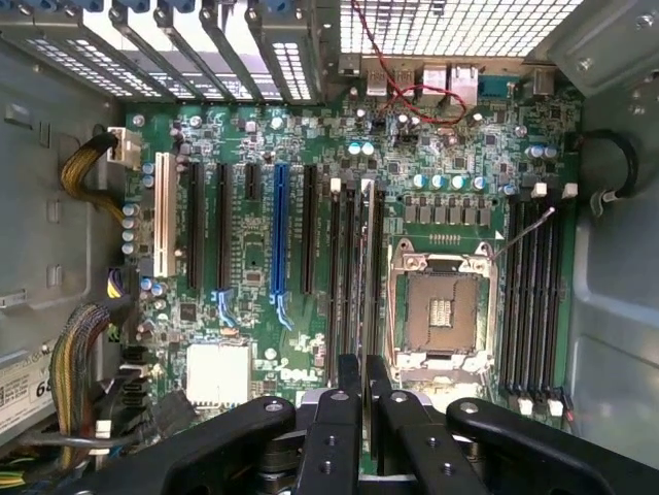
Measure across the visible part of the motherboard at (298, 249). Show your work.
Actual size ≈ 31.5 cm
Edge pixels: (124, 245), (571, 256)
Size in pixels = √((571 − 124)² + (256 − 245)²) = 447 px
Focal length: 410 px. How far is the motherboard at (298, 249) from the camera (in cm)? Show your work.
Distance from the camera = focal length × actual size ÷ size in pixels = 410 × 31.5 ÷ 447 = 28.9 cm
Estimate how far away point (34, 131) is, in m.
0.22
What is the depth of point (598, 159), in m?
0.26
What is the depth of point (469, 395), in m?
0.29
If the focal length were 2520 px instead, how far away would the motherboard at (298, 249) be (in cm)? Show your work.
Distance from the camera = focal length × actual size ÷ size in pixels = 2520 × 31.5 ÷ 447 = 177.6 cm
